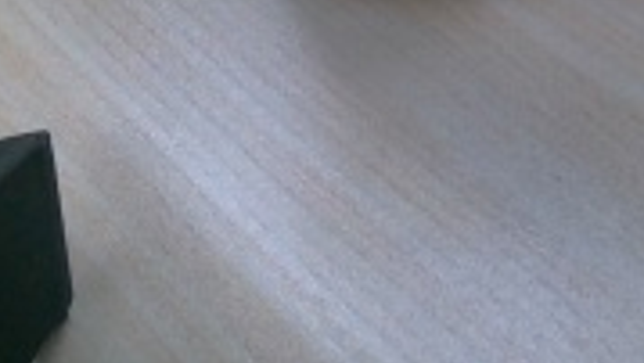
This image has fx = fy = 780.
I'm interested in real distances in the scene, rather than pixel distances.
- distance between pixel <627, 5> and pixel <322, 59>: 5 cm.
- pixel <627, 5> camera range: 13 cm.
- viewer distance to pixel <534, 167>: 12 cm.
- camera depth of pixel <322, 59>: 13 cm.
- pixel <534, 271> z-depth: 12 cm.
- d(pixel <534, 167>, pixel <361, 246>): 3 cm.
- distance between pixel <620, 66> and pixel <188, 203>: 7 cm.
